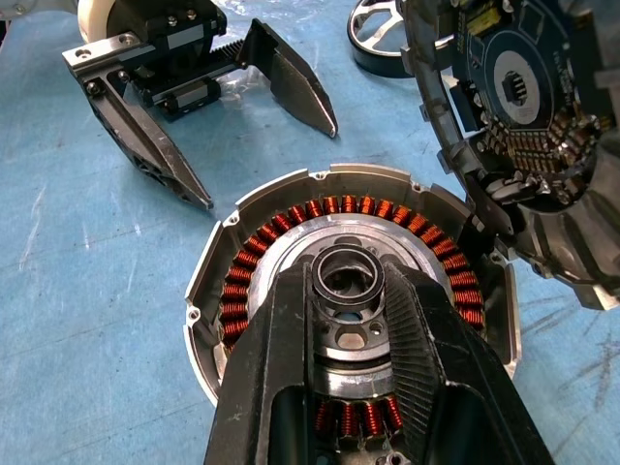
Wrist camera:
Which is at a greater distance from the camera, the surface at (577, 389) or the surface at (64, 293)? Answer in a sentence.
That would be the surface at (64, 293).

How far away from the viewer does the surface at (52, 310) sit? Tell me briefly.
148 millimetres from the camera.

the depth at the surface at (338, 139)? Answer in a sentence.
The camera is 193 millimetres from the surface at (338, 139).

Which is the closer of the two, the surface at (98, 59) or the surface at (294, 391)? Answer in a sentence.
The surface at (294, 391) is nearer the lens.

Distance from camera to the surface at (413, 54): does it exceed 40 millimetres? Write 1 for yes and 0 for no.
1

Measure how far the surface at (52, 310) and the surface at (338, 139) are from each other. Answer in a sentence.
I'd say 147 millimetres.

